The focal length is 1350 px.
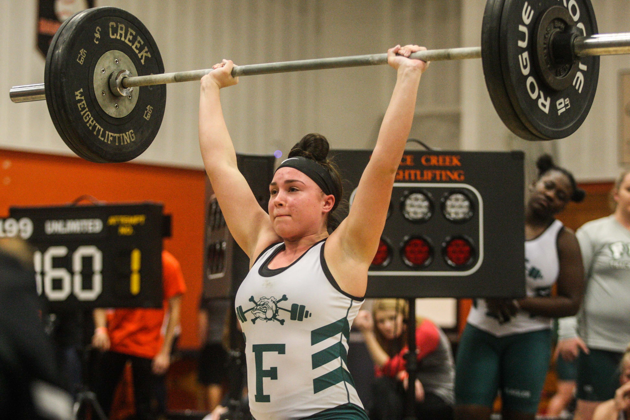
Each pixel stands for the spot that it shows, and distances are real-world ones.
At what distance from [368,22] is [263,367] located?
13.9 m

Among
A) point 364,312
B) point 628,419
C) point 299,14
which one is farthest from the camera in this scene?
point 299,14

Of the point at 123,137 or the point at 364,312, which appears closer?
the point at 123,137

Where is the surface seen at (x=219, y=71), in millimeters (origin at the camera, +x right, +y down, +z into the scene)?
(-311, -451, 4398)

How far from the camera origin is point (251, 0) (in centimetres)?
1614

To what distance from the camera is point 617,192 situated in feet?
21.5

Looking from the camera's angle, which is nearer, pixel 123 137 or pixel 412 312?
pixel 123 137

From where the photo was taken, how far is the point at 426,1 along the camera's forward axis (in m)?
16.7

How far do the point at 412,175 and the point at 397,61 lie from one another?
6.34 feet

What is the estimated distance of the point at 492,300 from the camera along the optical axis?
19.1ft

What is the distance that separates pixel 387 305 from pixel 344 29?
10.5 m

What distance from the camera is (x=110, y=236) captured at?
24.6 ft

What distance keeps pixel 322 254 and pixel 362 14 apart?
1382 centimetres

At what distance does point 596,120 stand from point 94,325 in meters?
7.15

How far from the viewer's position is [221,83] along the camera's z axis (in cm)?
443

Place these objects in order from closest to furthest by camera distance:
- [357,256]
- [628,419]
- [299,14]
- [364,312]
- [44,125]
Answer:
1. [357,256]
2. [628,419]
3. [364,312]
4. [44,125]
5. [299,14]

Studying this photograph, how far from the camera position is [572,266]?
5.92 m

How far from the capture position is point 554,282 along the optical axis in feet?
20.1

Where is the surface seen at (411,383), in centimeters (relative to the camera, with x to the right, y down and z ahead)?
(40, 72, 561)

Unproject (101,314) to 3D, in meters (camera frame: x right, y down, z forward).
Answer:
(-1.45, 0.71, 9.12)

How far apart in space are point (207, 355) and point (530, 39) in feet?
20.2

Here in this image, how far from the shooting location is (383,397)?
22.5 feet

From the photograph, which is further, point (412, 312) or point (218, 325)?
point (218, 325)
